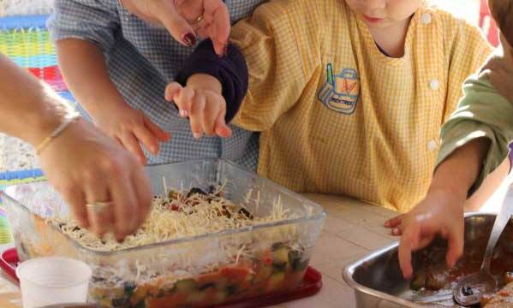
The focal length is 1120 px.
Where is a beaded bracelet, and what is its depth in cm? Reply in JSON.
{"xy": [57, 132], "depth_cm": 115.0}
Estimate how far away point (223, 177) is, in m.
1.698
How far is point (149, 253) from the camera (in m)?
1.372
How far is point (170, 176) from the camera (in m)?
1.681
